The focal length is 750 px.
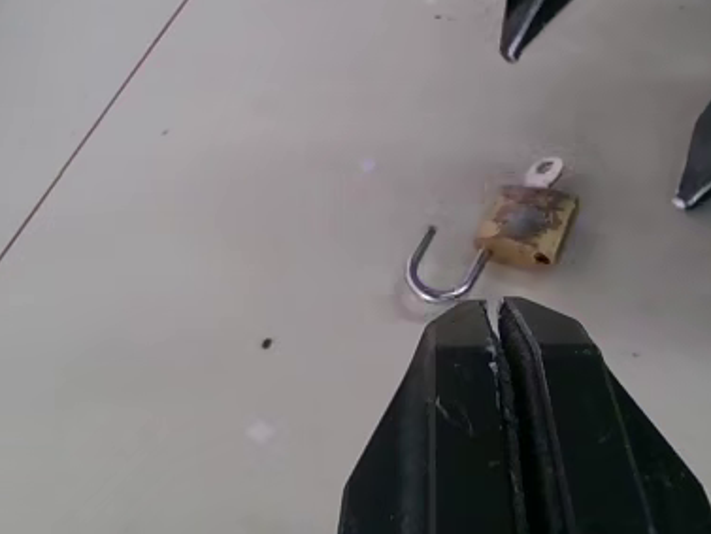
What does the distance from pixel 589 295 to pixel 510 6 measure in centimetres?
8.0

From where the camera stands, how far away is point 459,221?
21.9 cm

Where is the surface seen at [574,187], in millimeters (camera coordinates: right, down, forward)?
(66, -24, 221)

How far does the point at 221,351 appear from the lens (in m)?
0.20

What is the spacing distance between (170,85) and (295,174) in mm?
72

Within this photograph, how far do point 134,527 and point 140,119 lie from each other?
148 mm

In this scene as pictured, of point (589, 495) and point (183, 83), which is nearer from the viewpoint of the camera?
point (589, 495)

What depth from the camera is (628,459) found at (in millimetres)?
63

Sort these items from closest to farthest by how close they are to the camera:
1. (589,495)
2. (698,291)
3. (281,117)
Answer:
(589,495) < (698,291) < (281,117)

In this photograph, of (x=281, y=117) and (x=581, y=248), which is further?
(x=281, y=117)

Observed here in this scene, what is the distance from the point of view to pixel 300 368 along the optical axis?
19.8cm

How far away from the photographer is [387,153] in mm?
240

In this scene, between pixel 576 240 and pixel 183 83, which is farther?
pixel 183 83

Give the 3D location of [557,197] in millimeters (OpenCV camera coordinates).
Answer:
(58, -20, 211)

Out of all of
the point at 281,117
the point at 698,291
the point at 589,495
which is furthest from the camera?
the point at 281,117

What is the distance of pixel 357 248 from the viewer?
0.22 m

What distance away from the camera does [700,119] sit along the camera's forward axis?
0.21m

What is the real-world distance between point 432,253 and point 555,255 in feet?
0.12

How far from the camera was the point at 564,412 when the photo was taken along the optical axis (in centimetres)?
6.6

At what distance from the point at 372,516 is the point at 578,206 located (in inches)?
6.48

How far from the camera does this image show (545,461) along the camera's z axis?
63 mm

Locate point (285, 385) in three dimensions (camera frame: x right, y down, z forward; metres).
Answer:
(-0.018, 0.031, 0.195)

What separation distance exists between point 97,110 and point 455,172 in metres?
0.14
